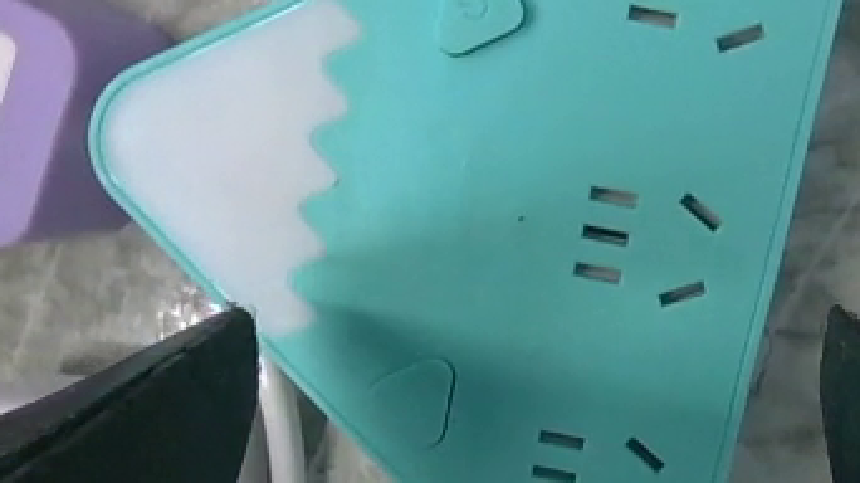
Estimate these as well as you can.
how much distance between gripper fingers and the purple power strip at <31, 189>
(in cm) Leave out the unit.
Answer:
10.9
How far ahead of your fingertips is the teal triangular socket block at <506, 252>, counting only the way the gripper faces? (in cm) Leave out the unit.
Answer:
1.6
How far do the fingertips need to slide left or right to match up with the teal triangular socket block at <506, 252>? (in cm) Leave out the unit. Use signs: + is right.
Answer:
-0.5
